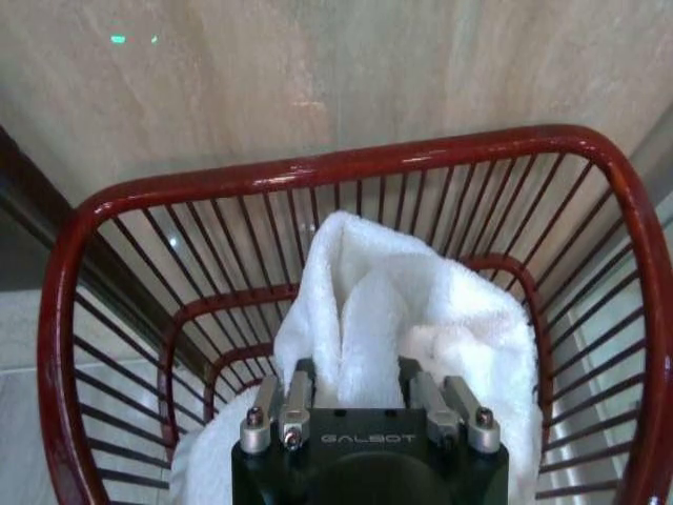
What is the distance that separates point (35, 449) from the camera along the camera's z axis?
0.570 metres

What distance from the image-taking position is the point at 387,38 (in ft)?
0.711

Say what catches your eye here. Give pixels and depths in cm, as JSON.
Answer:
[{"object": "hamper", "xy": [315, 174], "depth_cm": 25.3}]

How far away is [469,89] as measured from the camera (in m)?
0.244

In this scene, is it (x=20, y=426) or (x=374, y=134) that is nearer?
(x=374, y=134)

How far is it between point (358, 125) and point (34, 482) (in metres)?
0.684

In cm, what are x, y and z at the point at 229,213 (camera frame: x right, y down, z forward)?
(-9.6, -2.9, 29.5)

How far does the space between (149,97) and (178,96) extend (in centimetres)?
1.9

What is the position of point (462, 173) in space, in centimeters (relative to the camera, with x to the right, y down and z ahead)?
(10.4, -5.4, 29.3)

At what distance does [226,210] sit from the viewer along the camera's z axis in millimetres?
293

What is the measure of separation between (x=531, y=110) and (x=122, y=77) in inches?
11.41

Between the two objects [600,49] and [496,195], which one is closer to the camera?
[600,49]

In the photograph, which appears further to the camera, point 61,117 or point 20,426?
point 20,426

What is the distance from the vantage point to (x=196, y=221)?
0.286 meters

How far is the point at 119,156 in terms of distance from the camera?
0.863ft

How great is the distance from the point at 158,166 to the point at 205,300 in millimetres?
139

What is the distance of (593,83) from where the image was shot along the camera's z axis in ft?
0.811

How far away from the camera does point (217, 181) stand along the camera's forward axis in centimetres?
25.2
